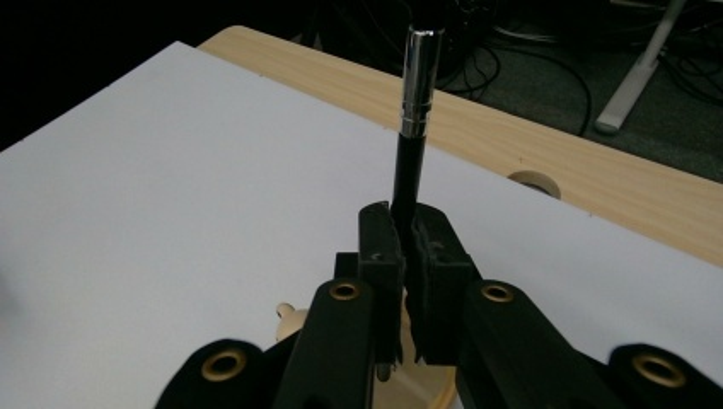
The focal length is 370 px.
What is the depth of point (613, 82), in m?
1.200
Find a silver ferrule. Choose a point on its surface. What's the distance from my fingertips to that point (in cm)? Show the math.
Where the fingertips would meet: pixel (390, 226), depth ≈ 11.2 cm
Silver ferrule: pixel (423, 38), depth ≈ 7.1 cm
Ahead = object depth - fingertip depth = 7.1 - 11.2 = -4.1 cm
Right of the fingertips ≈ 0.3 cm
Down from the fingertips ≈ -3.9 cm
Total distance = sqrt(ahead^2 + right^2 + down^2) = sqrt((-4.1)^2 + 0.3^2 + (-3.9)^2) = 5.7 cm
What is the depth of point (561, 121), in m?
1.151
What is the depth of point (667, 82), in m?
1.153
